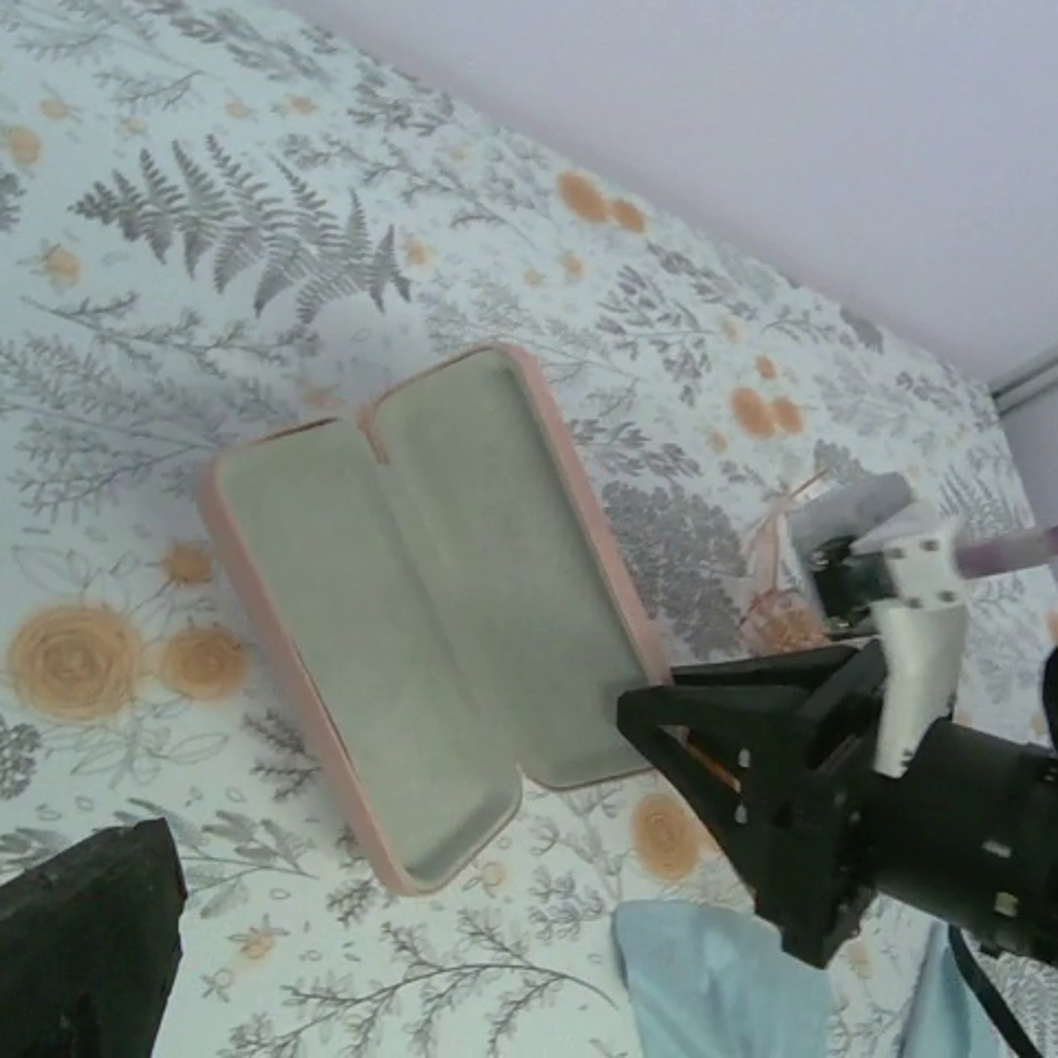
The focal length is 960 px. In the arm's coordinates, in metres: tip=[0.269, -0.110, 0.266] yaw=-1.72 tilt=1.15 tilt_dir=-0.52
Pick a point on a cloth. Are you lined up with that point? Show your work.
Cloth: pixel (728, 1001)
Spot straight below the gripper: (45, 1043)
Gap right in the picture ≈ 0.270 m
Gap up in the picture ≈ 0.032 m
Picture right, in the arm's axes = (cos(yaw), sin(yaw)) = (cos(-1.72), sin(-1.72)) = (-0.149, -0.989)
Picture up, in the arm's axes = (-sin(yaw), cos(yaw)) = (0.989, -0.149)
Move = gap right × picture right + gap up × picture up = 0.270 × (-0.149, -0.989) + 0.032 × (0.989, -0.149) = (-0.009, -0.272) m
New position = tip + move = (0.269, -0.110) + (-0.009, -0.272) = (0.260, -0.382) m
Length of the move = √((-0.009)² + (-0.272)²) = 0.272 m
Lined up (within 0.02 m)? 0.272 ≥ 0.02, so no
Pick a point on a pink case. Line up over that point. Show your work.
Pink case: pixel (241, 552)
Spot straight below the gripper: (45, 1043)
Gap right in the picture ≈ 0.008 m
Gap up in the picture ≈ 0.144 m
Picture right, in the arm's axes = (cos(yaw), sin(yaw)) = (cos(-1.72), sin(-1.72)) = (-0.149, -0.989)
Picture up, in the arm's axes = (-sin(yaw), cos(yaw)) = (0.989, -0.149)
Move = gap right × picture right + gap up × picture up = 0.008 × (-0.149, -0.989) + 0.144 × (0.989, -0.149) = (0.141, -0.029) m
New position = tip + move = (0.269, -0.110) + (0.141, -0.029) = (0.410, -0.139) m
Length of the move = √(0.141² + (-0.029)²) = 0.144 m
Lined up before moving (within 0.02 m)? 0.144 ≥ 0.02, so no
